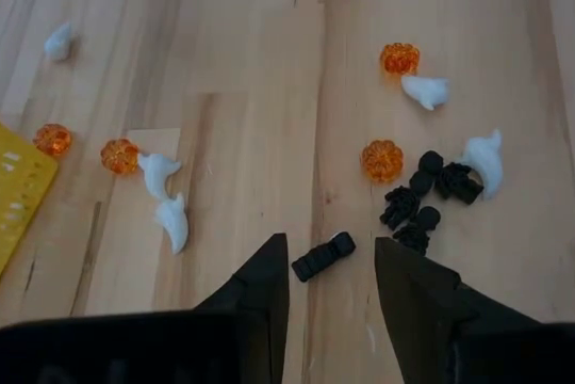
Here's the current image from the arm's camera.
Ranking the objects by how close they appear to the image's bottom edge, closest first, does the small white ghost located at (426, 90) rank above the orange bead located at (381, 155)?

no

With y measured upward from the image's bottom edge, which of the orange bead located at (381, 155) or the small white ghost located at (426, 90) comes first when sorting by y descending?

the small white ghost

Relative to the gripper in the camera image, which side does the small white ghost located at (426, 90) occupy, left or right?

right

